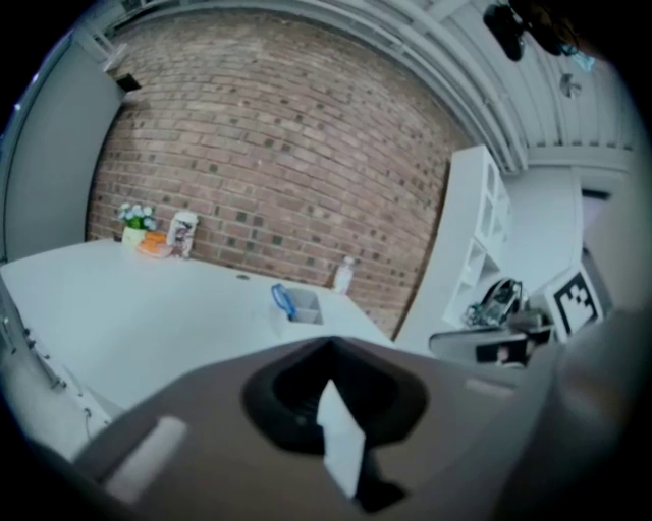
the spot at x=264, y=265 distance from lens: 26.2 inches
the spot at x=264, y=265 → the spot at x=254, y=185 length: 13.8 inches
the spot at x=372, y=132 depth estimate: 26.3 inches
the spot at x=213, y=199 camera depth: 21.1 inches
